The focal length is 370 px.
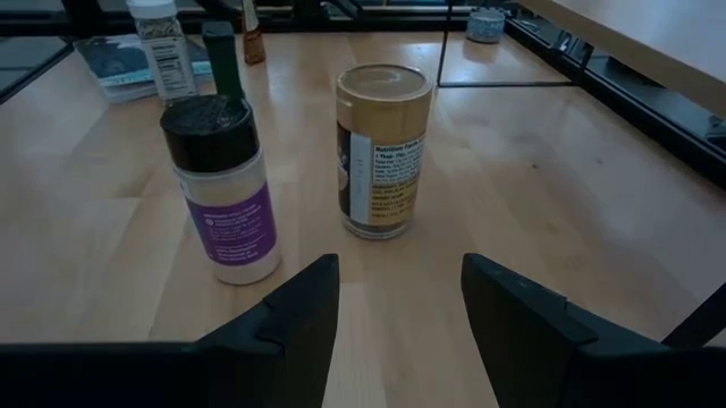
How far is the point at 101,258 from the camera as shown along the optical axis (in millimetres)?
254

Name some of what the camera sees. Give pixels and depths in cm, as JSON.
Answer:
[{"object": "tan-lidded jar", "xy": [385, 149], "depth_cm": 22.4}, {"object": "black-lidded garlic powder jar", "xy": [221, 187], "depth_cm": 18.7}]

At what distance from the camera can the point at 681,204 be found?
1.054 feet

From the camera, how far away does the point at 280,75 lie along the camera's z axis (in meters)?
0.504

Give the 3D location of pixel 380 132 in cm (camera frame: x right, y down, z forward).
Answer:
(0.8, -4.2, 21.6)

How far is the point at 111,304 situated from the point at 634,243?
0.374 meters

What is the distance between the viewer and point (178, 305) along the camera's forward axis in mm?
228

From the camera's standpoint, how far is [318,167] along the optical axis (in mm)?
344

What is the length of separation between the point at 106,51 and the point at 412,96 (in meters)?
0.529

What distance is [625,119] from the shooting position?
440mm

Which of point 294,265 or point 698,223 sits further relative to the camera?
point 698,223

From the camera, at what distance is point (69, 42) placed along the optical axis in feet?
1.896

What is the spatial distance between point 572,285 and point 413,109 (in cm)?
16.3

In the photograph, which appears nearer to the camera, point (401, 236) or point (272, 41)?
point (401, 236)

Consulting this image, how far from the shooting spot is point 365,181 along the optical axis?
24.2 cm

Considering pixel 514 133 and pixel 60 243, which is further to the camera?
pixel 514 133

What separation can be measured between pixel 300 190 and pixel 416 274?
0.417ft

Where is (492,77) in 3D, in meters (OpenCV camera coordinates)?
(0.180, -0.180, 0.521)
